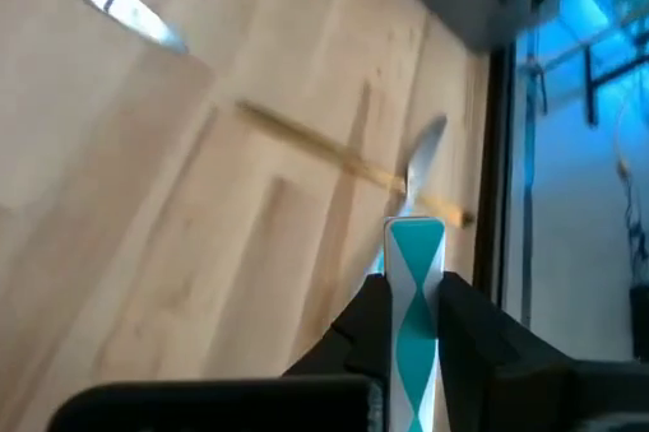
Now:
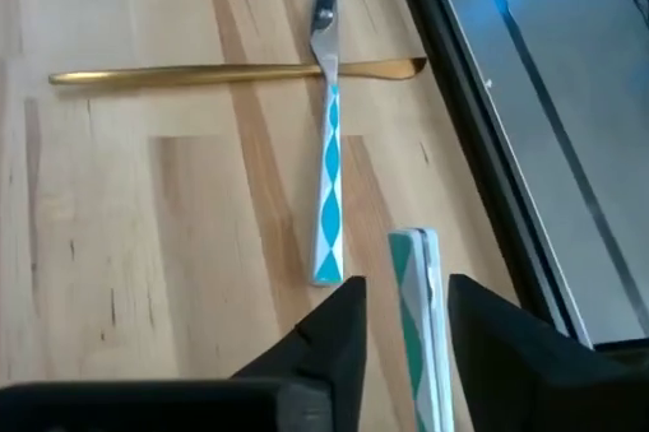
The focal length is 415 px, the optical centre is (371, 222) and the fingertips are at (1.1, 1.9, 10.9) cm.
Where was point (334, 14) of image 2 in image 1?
[434, 151]
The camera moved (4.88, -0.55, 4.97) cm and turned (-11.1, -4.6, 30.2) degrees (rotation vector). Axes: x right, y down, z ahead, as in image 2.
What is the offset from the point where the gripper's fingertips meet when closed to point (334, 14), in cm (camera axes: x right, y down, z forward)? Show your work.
Same point in image 1: (434, 151)
Lens distortion: small
Corrected for the turn = (434, 151) rotated by (11.1, 4.6, -30.2) degrees = (402, 33)
Shift in x = 402 − 334 = 68 px
Pixels from centre = 402 − 371 = 31 px
Depth = (focal length × move right − pixels from centre × move ahead) ÷ shift = (415 × 4.88 − 31 × 4.97) ÷ 68 = (2025.2 − 154.07) ÷ 68 = 1871.13 ÷ 68 = 27.5 cm
Right of the camera = (x − centre x) × depth ÷ focal length = (334 − 371) × 27.5 ÷ 415 = -2.5 cm
Down from the camera = (y − centre y) × depth ÷ focal length = (14 − 222) × 27.5 ÷ 415 = -13.8 cm
Offset = (right, down, depth) − fingertips = (-2.5, -13.8, 27.5) − (1.1, 1.9, 10.9) = (-3.6, -15.7, 16.6) cm
Between the fingers? no
